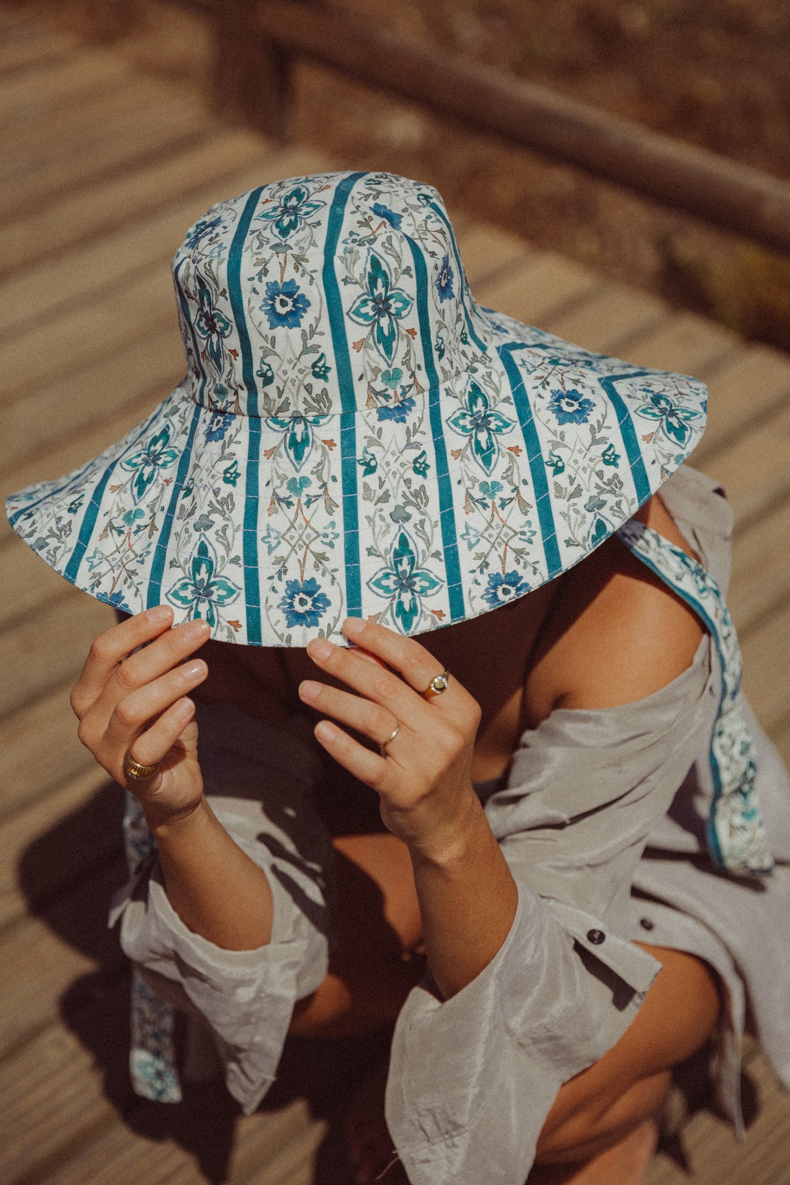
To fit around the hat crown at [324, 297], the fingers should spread 171 mm.
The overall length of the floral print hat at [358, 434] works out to 428 mm.
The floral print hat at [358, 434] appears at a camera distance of 1030 mm.
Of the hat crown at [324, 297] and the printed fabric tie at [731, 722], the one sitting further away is the printed fabric tie.
